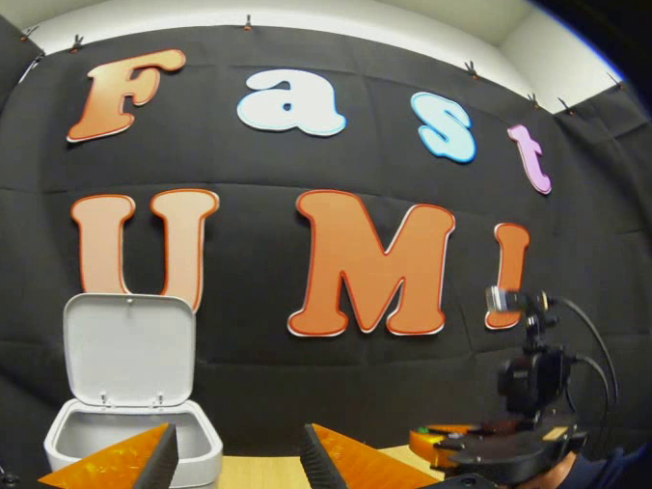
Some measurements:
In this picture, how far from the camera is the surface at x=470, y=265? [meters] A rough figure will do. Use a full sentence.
The z-distance from the camera to the surface at x=470, y=265 is 0.72m.
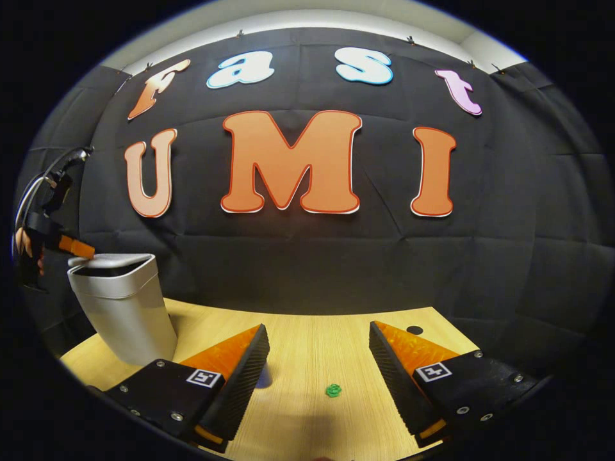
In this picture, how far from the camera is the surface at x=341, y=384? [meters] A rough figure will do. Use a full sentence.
The z-distance from the camera to the surface at x=341, y=384 is 0.33m.
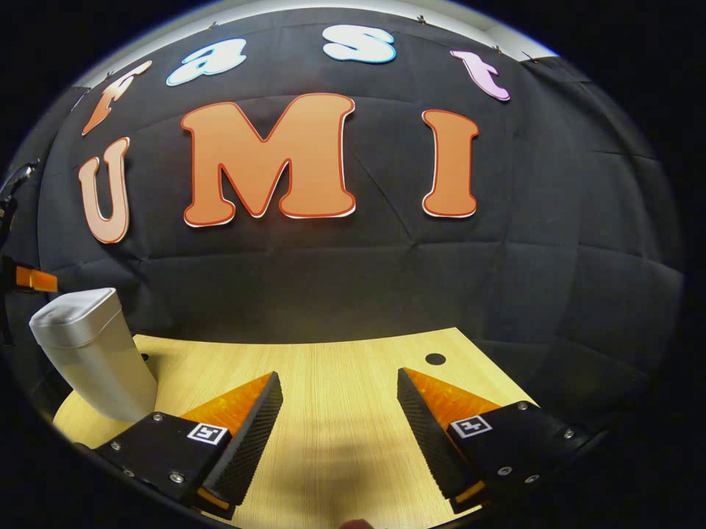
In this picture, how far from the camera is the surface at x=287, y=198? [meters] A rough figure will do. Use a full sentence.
The z-distance from the camera to the surface at x=287, y=198 is 0.44m.
